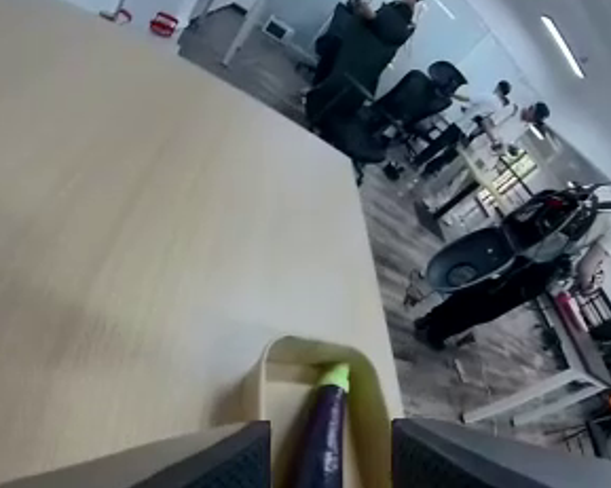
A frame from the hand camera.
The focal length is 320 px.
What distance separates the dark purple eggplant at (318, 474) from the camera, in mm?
187 millimetres.
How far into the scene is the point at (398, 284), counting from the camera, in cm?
188.5 centimetres.
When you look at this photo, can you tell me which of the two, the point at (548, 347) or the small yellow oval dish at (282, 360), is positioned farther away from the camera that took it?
The point at (548, 347).
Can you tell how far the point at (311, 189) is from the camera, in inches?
19.0 inches.
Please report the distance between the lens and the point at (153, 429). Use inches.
6.8 inches.
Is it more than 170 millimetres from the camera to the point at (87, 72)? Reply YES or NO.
YES.
